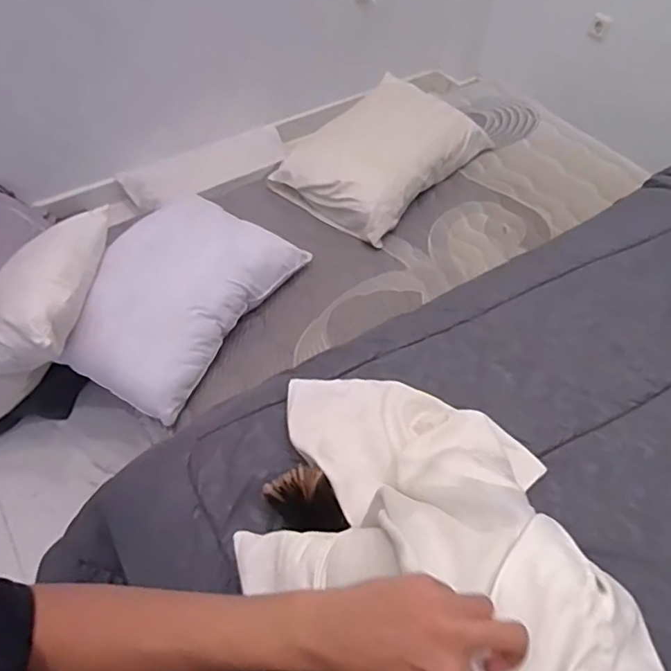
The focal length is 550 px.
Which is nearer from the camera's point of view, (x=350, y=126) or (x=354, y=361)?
(x=354, y=361)

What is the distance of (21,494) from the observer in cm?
141.2

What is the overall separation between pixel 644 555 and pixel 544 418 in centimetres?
23.3

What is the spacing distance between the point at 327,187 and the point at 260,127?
0.74 m

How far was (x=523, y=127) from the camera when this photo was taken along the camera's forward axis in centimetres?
180.4

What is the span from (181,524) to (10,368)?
2.003 feet

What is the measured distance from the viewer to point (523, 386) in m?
0.94

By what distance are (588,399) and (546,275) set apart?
26.4cm

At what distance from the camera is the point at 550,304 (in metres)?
1.03

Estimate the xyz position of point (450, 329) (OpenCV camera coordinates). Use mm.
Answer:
(209, -12, 1007)

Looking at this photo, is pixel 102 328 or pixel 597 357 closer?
pixel 597 357

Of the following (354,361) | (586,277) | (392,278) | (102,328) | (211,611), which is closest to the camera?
(211,611)

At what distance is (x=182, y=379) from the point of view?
1.27 metres

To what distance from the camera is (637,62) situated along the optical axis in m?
1.87

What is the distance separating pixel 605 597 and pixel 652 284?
837 millimetres

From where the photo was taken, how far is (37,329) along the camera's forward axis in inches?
42.83

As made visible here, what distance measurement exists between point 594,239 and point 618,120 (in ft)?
3.79

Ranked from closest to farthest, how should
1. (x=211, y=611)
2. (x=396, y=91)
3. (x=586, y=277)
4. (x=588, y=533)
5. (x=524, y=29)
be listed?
(x=211, y=611) → (x=588, y=533) → (x=586, y=277) → (x=396, y=91) → (x=524, y=29)

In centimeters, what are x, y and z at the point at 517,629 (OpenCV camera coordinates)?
(11.4, 18.4, 35.0)

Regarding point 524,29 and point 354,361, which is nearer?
point 354,361

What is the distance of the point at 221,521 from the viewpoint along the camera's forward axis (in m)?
0.79

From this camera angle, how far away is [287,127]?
2147mm

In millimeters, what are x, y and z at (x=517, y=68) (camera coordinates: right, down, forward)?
(684, -1005, 2066)
